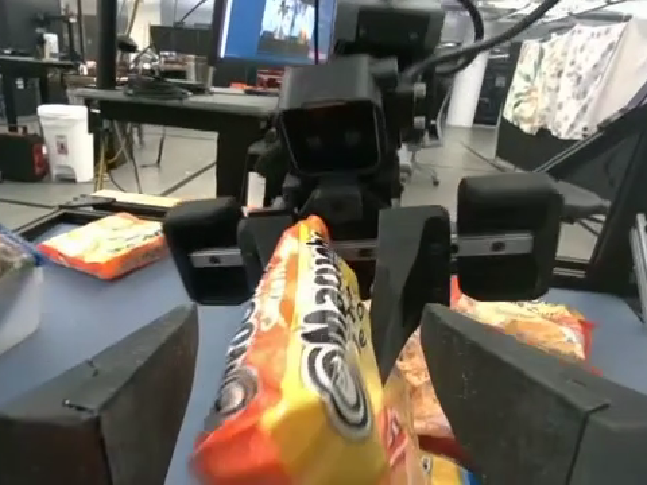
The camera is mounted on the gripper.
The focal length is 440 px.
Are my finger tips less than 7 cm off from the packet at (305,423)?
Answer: yes
